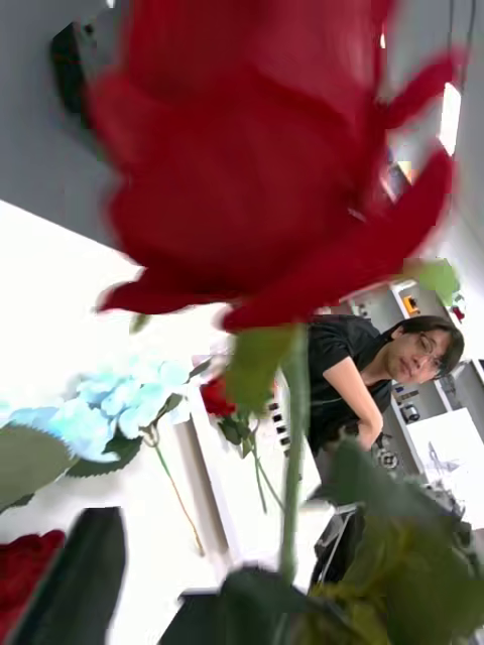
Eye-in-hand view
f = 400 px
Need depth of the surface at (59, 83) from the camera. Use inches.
89.0 inches
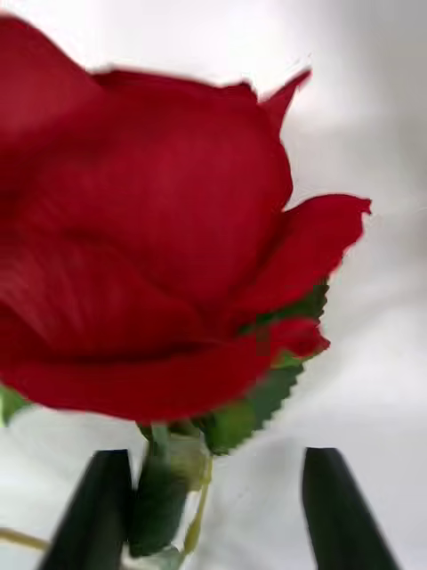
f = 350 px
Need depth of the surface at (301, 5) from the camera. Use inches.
3.6 inches
